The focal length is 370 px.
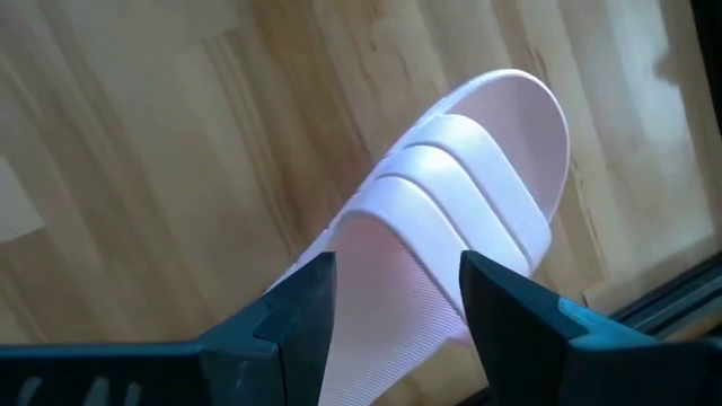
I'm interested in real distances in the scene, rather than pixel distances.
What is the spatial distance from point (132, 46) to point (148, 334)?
148mm

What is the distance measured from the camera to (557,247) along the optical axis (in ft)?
0.800

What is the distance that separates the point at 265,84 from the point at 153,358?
18.1 centimetres

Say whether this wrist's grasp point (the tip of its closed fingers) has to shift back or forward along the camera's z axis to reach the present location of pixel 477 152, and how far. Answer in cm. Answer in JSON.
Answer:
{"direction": "forward", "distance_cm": 6.2}

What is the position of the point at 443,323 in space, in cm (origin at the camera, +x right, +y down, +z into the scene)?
(4.1, 6.4, 19.5)

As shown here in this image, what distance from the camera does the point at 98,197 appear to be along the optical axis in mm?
182

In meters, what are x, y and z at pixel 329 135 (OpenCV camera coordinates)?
(-0.021, -0.038, 0.204)

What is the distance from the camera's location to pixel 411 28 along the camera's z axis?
8.18 inches

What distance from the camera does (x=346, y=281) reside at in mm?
188

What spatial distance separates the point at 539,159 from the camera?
206 mm

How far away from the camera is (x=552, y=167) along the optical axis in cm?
20.7

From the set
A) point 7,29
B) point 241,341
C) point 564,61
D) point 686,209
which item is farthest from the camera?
point 686,209

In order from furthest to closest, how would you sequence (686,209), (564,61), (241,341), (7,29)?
(686,209) > (564,61) > (7,29) > (241,341)

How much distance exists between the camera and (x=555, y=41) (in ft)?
0.746

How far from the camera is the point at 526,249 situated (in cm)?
18.1

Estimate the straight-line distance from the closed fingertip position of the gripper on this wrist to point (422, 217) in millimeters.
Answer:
52

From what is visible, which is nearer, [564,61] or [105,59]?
[105,59]

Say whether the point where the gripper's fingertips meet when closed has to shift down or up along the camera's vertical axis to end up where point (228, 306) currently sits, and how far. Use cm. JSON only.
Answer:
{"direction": "down", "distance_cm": 3.8}

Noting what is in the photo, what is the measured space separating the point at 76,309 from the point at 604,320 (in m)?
0.228

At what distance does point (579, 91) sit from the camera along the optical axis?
0.235 metres

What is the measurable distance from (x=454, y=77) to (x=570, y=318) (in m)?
0.179

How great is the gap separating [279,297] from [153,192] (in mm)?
148

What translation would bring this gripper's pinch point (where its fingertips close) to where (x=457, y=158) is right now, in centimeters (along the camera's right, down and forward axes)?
(3.1, -3.9, 5.9)

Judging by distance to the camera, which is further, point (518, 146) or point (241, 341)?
point (518, 146)

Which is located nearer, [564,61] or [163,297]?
[163,297]

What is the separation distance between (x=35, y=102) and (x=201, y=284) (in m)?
0.118

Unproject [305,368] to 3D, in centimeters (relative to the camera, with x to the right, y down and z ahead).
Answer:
(-1.2, 3.3, 7.2)
